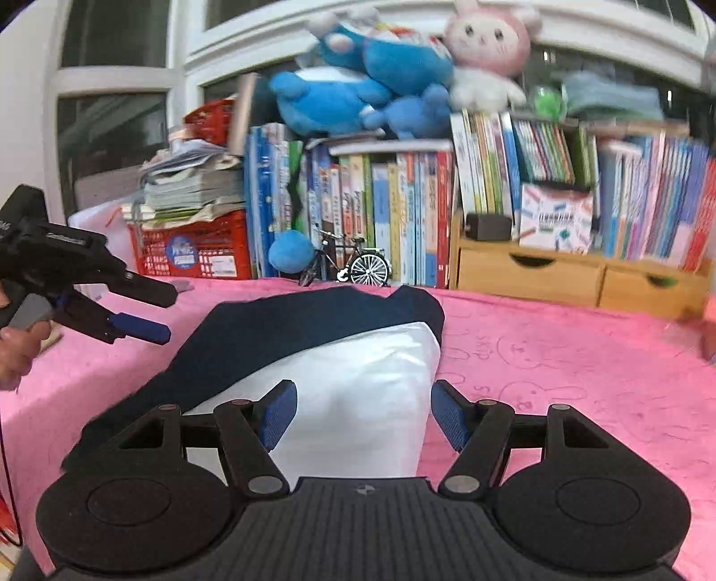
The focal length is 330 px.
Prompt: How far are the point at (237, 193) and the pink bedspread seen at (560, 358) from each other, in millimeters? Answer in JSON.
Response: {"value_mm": 592}

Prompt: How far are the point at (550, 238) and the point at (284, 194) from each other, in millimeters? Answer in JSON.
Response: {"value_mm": 443}

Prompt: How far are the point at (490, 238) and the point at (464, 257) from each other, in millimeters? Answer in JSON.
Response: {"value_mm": 53}

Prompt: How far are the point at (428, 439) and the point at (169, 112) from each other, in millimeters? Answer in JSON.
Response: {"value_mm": 999}

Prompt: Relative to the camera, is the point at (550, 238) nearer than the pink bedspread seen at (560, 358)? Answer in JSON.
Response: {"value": false}

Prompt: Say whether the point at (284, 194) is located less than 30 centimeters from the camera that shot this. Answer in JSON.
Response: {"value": false}

